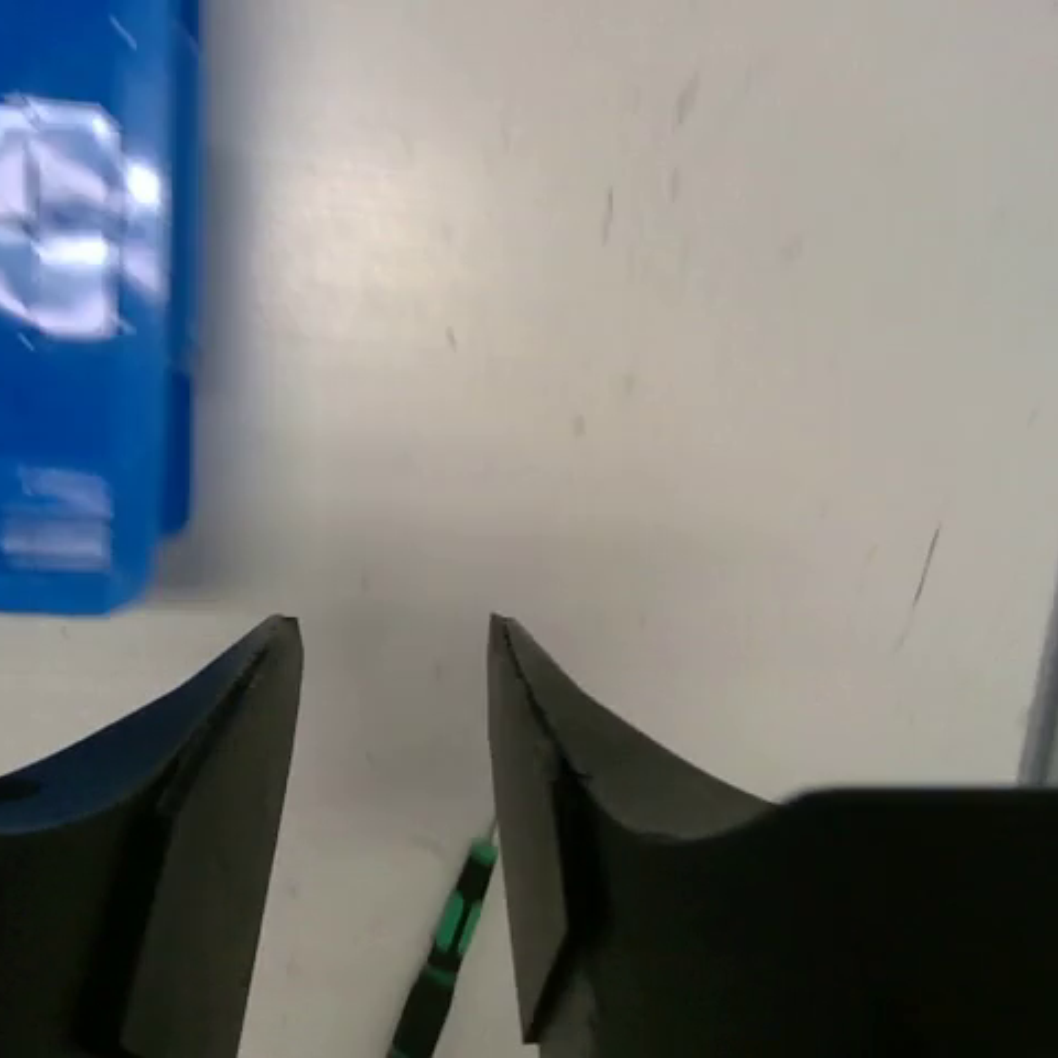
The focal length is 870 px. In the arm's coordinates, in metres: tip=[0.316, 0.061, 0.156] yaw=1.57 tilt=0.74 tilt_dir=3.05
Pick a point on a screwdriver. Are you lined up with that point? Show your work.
Screwdriver: at (455, 951)
Spot straight below the gripper: (375, 525)
Error right in the image ≈ 0.029 m
Error up in the image ≈ -0.157 m
Image right, in the arm's axes = (cos(yaw), sin(yaw)) = (cos(1.57), sin(1.57)) = (0.001, 1.000)
Image up, in the arm's axes = (-sin(yaw), cos(yaw)) = (-1.000, 0.001)
Move = error right × image right + error up × image up = 0.029 × (0.001, 1.000) + (-0.157) × (-1.000, 0.001) = (0.157, 0.029) m
Target = tip + move = (0.316, 0.061) + (0.157, 0.029) = (0.473, 0.090) m
Length of the move = √(0.157² + 0.029²) = 0.160 m
Lined up (within 0.02 m)? 0.160 ≥ 0.02, so no
